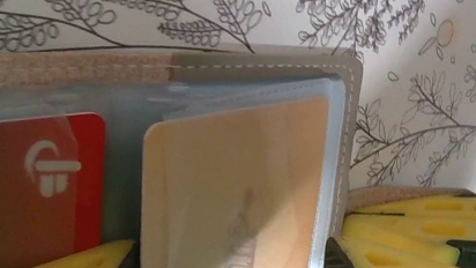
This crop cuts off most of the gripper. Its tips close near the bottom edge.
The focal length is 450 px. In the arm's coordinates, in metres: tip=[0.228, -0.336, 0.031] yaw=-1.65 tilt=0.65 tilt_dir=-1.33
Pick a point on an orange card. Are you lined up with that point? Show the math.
Orange card: pixel (237, 185)
Where the gripper would land if lowered straight down: (229, 252)
Gap right in the image ≈ 0.002 m
Gap up in the image ≈ 0.015 m
Image right, in the arm's axes = (cos(yaw), sin(yaw)) = (cos(-1.65), sin(-1.65)) = (-0.079, -0.997)
Image up, in the arm's axes = (-sin(yaw), cos(yaw)) = (0.997, -0.079)
Move = gap right × image right + gap up × image up = 0.002 × (-0.079, -0.997) + 0.015 × (0.997, -0.079) = (0.015, -0.003) m
Target = tip + move = (0.228, -0.336) + (0.015, -0.003) = (0.243, -0.339) m
Length of the move = √(0.015² + (-0.003)²) = 0.015 m
Lined up (within 0.02 m)? 0.015 < 0.02, so yes
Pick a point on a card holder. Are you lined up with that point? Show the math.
Card holder: pixel (258, 61)
Where the gripper would land if lowered straight down: (229, 252)
Gap right in the image ≈ 0.018 m
Gap up in the image ≈ 0.038 m
Image right, in the arm's axes = (cos(yaw), sin(yaw)) = (cos(-1.65), sin(-1.65)) = (-0.079, -0.997)
Image up, in the arm's axes = (-sin(yaw), cos(yaw)) = (0.997, -0.079)
Move = gap right × image right + gap up × image up = 0.018 × (-0.079, -0.997) + 0.038 × (0.997, -0.079) = (0.036, -0.021) m
Target = tip + move = (0.228, -0.336) + (0.036, -0.021) = (0.264, -0.357) m
Length of the move = √(0.036² + (-0.021)²) = 0.042 m
Lined up (within 0.02 m)? 0.042 ≥ 0.02, so no
